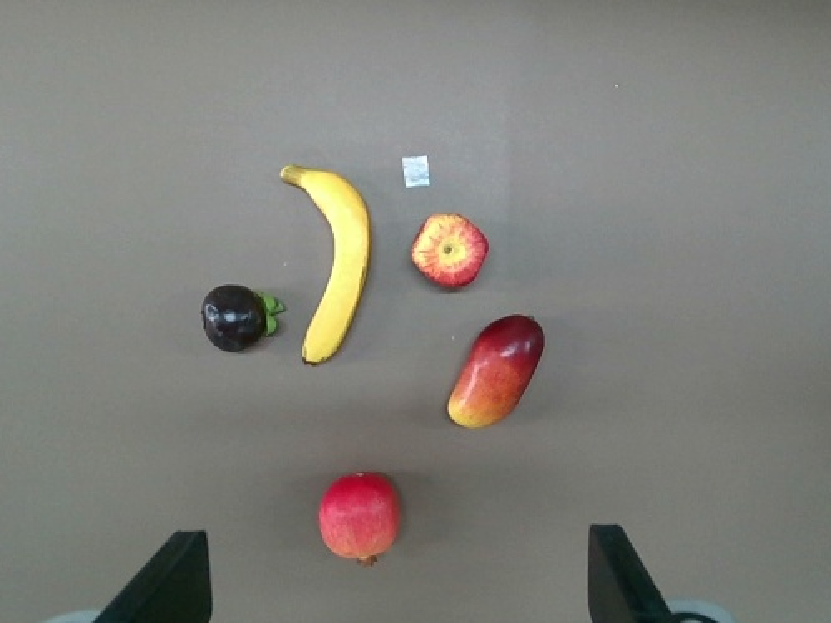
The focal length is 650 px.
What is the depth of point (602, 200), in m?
0.645
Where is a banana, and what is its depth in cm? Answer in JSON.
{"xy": [333, 193], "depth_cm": 60.3}
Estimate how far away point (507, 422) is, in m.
0.656
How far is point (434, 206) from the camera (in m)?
0.638
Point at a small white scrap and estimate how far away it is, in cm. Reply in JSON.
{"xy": [414, 166], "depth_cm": 63.4}
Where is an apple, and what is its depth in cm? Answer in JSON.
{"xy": [447, 251], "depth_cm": 58.0}
